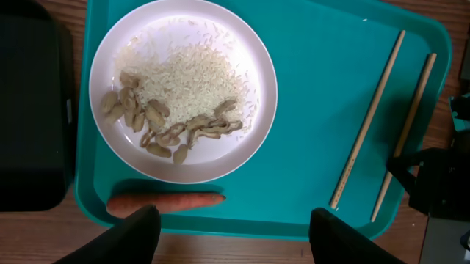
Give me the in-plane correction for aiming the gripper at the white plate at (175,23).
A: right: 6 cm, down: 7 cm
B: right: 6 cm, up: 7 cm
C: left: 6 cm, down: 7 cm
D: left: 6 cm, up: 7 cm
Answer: D
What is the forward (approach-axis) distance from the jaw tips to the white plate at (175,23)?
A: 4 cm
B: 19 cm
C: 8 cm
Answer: B
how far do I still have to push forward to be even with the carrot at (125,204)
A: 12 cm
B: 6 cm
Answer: A
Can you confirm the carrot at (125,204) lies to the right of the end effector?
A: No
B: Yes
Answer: A
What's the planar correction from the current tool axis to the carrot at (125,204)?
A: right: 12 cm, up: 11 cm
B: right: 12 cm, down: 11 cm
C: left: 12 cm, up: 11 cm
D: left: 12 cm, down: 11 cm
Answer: D
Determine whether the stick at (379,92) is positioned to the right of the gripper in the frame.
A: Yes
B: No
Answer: A
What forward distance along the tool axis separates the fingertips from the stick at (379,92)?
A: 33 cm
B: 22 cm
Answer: B
